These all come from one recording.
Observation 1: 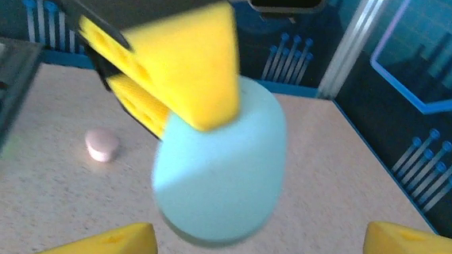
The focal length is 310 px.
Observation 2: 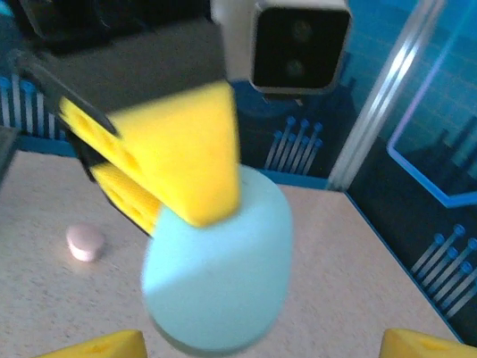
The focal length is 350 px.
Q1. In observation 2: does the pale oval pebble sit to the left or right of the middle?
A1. left

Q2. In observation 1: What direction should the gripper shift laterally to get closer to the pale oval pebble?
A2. left

